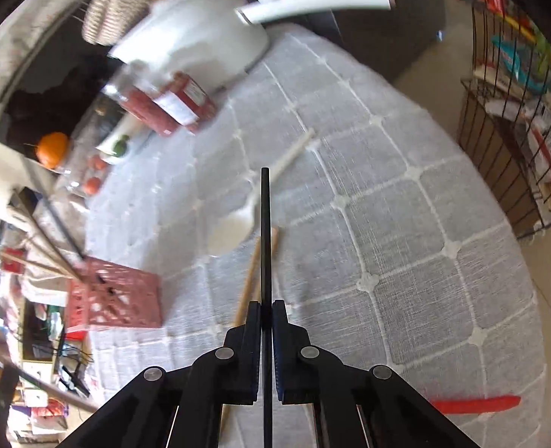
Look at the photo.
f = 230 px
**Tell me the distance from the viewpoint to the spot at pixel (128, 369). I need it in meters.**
0.227

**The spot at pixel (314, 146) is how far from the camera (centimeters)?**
22.0

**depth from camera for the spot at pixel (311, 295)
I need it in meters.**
0.173

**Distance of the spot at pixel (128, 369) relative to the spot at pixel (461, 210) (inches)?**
16.5

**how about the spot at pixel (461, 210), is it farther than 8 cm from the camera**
yep

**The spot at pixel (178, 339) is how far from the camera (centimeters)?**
21.0

